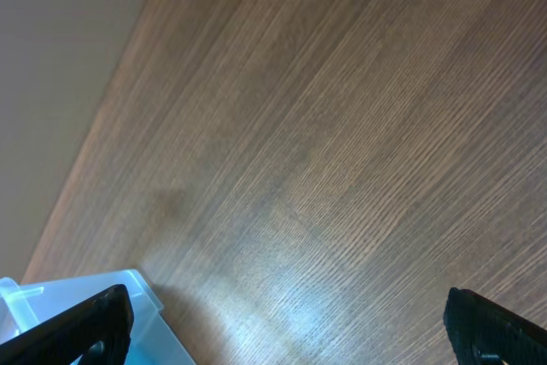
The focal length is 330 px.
The Euclidean distance from the gripper fingertips to the container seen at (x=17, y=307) is 31.6 centimetres.
